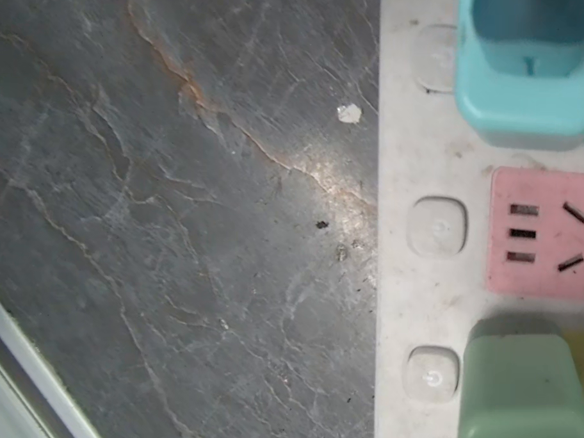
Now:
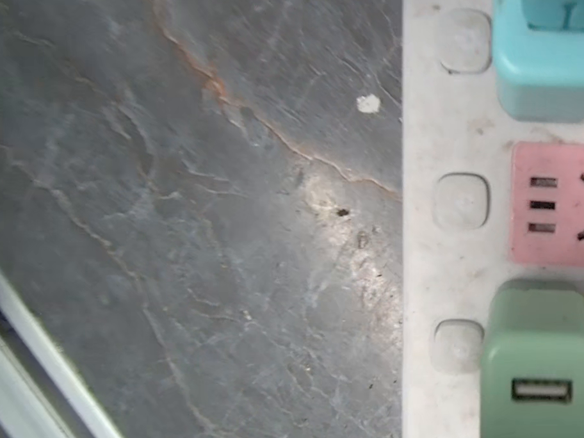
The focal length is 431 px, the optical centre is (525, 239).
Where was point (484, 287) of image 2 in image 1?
[459, 316]
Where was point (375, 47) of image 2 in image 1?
[356, 55]
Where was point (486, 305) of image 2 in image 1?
[461, 338]
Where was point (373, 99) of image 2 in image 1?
[354, 109]
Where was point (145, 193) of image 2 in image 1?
[120, 197]
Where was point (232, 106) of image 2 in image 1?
[209, 111]
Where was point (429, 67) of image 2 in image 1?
[406, 85]
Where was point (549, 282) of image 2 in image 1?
[527, 319]
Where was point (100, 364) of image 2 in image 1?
[78, 366]
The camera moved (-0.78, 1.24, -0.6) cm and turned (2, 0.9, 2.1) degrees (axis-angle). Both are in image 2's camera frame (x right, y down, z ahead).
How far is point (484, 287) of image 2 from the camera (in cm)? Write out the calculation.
Same point in image 1: (459, 316)
Lens distortion: small
With the camera's turn undone = (459, 316) rotated by (-2, -0.9, -2.1) degrees = (455, 334)
Parallax in y = 334 − 287 = 47 px
Pixels from centre = 334 − 239 = 95 px
Depth = (focal length × move down − pixels from centre × move ahead) / parallax = (431 × 1.24 − 95 × (-0.6)) / 47 = (534.44 − (-57)) / 47 = 591.44 / 47 = 12.6 cm
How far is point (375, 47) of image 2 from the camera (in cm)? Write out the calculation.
Same point in image 1: (356, 55)
Lens distortion: small, but non-square pixels can throw off triangulation
Estimated depth ≈ 15.0 cm
